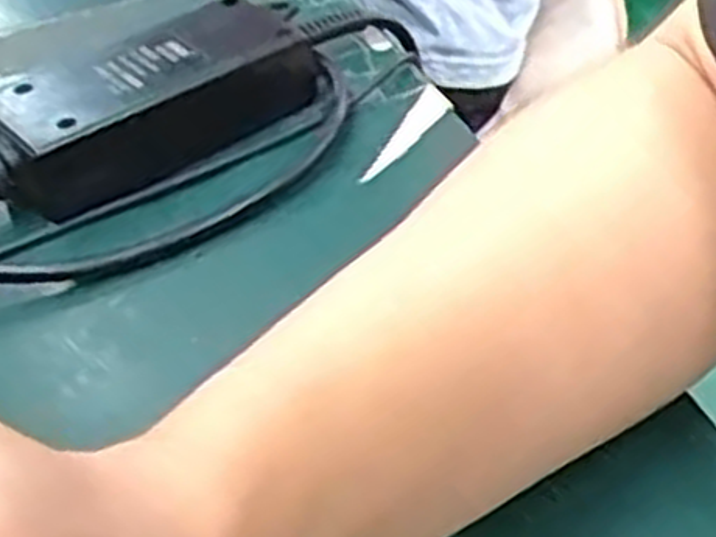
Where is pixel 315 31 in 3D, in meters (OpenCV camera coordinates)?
(-0.017, -0.095, 0.487)

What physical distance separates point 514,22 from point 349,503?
743 millimetres

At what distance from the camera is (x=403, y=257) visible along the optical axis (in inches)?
11.30

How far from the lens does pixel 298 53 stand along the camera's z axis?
1.525ft

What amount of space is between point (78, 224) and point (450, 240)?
0.178 metres

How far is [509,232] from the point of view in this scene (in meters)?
0.290

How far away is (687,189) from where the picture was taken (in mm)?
307

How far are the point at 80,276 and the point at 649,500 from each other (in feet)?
0.669

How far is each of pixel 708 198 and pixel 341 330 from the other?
11.2 centimetres

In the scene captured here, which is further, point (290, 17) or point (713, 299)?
point (290, 17)

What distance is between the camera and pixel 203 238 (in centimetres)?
41.4

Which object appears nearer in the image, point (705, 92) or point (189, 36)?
point (705, 92)

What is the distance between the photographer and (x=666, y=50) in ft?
1.113

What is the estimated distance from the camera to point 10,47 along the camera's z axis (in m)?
0.534

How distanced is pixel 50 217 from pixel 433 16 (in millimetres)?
474

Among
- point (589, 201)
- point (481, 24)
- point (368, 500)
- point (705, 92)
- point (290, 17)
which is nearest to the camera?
point (368, 500)

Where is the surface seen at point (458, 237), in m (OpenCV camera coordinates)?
(0.025, -0.008, 0.291)

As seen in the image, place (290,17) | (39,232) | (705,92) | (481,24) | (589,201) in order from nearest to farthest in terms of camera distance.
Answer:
1. (589,201)
2. (705,92)
3. (39,232)
4. (290,17)
5. (481,24)

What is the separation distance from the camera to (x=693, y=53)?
1.092 ft

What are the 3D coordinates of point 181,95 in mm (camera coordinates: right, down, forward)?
(-62, -61, 435)

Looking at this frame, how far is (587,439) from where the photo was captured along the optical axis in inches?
11.53

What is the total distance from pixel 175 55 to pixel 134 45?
1.7cm

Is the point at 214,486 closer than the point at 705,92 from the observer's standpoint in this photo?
Yes
